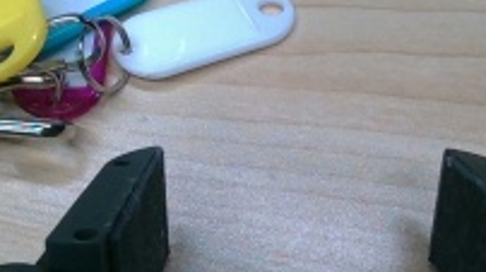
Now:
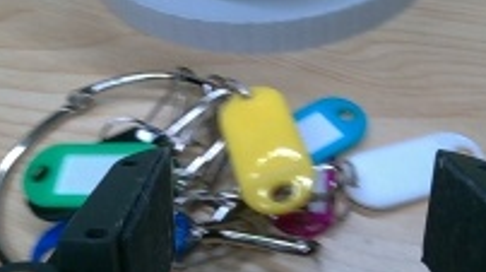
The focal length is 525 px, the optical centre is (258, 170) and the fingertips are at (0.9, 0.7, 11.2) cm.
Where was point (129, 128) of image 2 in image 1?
out of view
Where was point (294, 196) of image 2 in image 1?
[14, 56]
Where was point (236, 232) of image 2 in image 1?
out of view
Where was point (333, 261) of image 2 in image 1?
[95, 145]
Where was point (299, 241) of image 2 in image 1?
[43, 123]
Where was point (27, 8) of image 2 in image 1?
out of view
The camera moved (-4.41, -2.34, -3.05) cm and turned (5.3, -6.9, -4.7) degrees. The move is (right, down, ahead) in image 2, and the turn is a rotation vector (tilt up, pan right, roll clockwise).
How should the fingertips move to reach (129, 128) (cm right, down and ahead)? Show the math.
Same point in image 1: out of view, so can't triangulate
Depth ≈ 16.8 cm
Right of the camera = (x − centre x) × depth / focal length = (129 − 258) × 16.8 / 525 = -4.1 cm
Down from the camera = (y − centre y) × depth / focal length = (128 − 170) × 16.8 / 525 = -1.3 cm
From the fingertips = (right, down, depth) − fingertips = (-4.1, -1.3, 16.8) − (0.9, 0.7, 11.2) = (-5.0, -2.0, 5.6) cm
Between the fingers? no
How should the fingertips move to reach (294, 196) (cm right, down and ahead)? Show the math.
Same point in image 1: (14, 56)
Lens distortion: small
Without the rotation = (14, 56) rotated by (-5.3, 6.9, 4.7) degrees = (98, 94)
Parallax in x = 98 − 294 = -196 px
Pixels from centre = 98 − 258 = -160 px
Depth = (focal length × move right − pixels from centre × move ahead) / parallax = (525 × (-4.41) − (-160) × (-3.05)) / (-196) = (-2315.25 − 488) / (-196) = -2803.25 / (-196) = 14.3 cm
Right of the camera = (x − centre x) × depth / focal length = (294 − 258) × 14.3 / 525 = 1.0 cm
Down from the camera = (y − centre y) × depth / focal length = (196 − 170) × 14.3 / 525 = 0.7 cm
From the fingertips = (right, down, depth) − fingertips = (1.0, 0.7, 14.3) − (0.9, 0.7, 11.2) = (0.1, 0.0, 3.1) cm
Between the fingers? no
